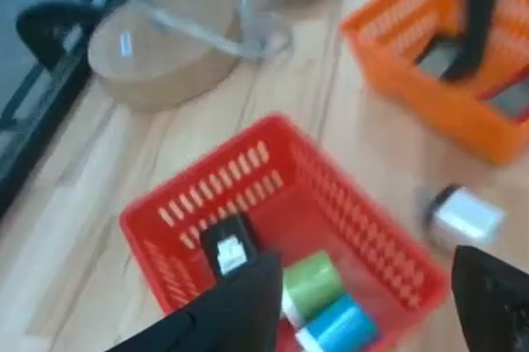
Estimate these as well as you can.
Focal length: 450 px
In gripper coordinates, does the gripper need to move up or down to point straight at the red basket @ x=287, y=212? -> down
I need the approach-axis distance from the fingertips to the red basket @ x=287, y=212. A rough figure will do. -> 180 mm
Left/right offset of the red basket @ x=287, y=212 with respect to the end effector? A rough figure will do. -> 40 mm left
